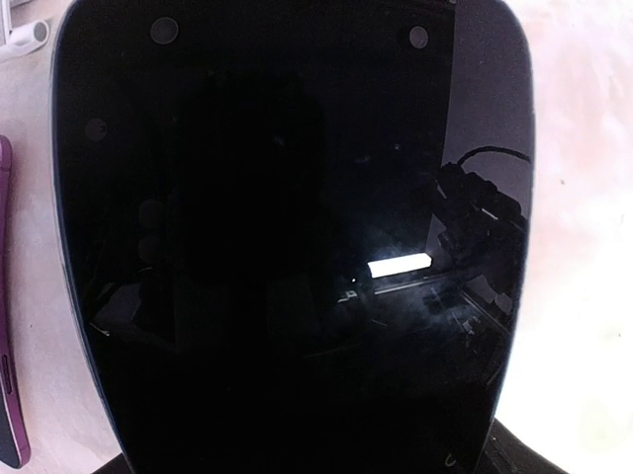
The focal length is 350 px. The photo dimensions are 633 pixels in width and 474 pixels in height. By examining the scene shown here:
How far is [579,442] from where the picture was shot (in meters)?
0.101

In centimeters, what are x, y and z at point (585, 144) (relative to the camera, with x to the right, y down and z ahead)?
(10.4, -3.6, 10.4)

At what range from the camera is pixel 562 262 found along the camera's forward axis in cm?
10.3

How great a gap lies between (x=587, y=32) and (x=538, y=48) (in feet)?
0.135

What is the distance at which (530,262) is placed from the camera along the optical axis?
4.05 inches

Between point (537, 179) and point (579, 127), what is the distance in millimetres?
34

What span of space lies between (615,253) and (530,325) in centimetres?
5.2

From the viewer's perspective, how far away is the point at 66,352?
9.9cm

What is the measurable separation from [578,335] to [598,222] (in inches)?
1.72

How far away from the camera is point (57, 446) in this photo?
98mm

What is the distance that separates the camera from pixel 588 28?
0.348 feet

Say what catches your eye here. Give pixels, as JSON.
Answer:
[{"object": "purple case", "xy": [3, 296]}, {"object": "phone", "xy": [10, 425]}]

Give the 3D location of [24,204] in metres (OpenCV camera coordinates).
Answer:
(-0.112, -0.013, 0.100)

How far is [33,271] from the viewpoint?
100 millimetres

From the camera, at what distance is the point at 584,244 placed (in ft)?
0.339
